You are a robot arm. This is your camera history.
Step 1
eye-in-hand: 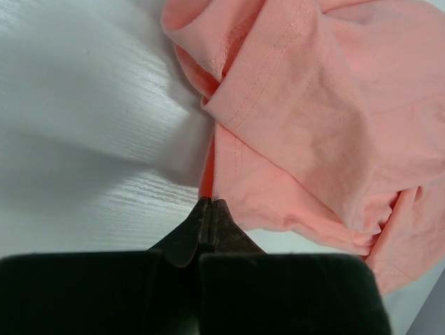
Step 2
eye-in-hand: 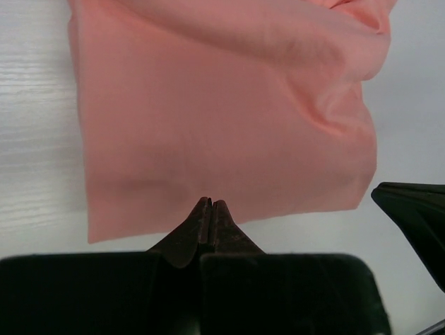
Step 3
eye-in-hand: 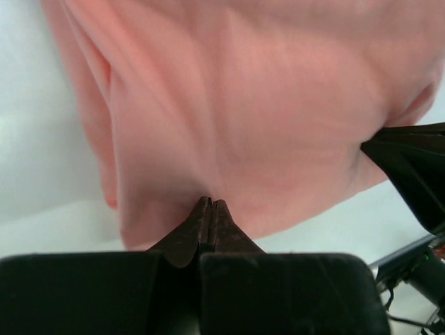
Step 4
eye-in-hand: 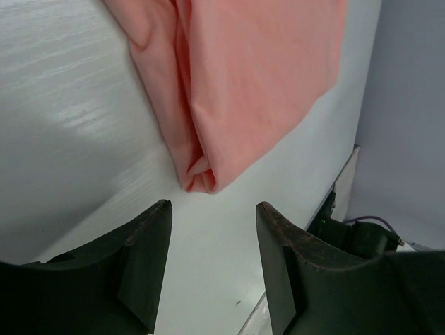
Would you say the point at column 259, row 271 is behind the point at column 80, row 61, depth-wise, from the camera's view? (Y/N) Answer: Y.
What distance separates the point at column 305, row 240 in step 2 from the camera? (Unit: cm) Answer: 29.8 cm.
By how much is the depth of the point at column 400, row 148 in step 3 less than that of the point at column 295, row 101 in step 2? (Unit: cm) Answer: 4.0 cm.
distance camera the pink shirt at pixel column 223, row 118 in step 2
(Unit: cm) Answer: 19.8 cm.
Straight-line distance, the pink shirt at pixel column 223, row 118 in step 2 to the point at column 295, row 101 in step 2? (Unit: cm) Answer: 5.7 cm.
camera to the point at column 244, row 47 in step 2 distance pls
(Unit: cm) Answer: 18.1 cm.
